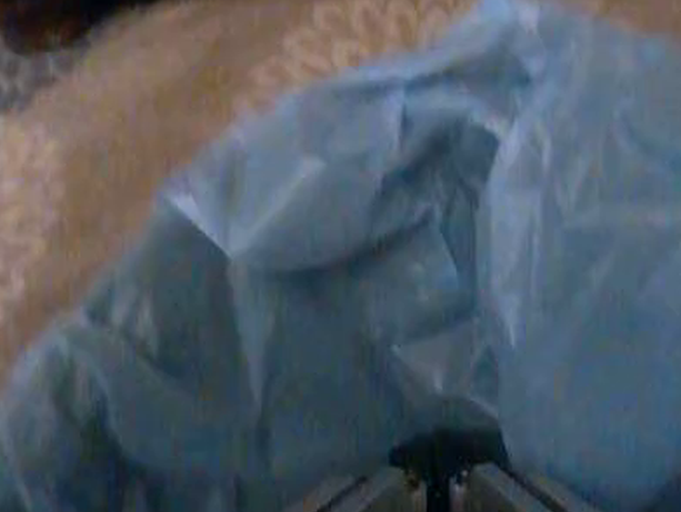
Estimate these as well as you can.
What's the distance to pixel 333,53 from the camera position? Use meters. Around 0.639 m
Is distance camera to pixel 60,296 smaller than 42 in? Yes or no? Yes
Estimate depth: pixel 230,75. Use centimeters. Around 67.1 cm
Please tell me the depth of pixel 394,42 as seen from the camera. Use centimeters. Around 62.0 cm
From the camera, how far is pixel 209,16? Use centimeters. Around 74.7 cm
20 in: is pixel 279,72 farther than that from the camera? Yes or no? Yes
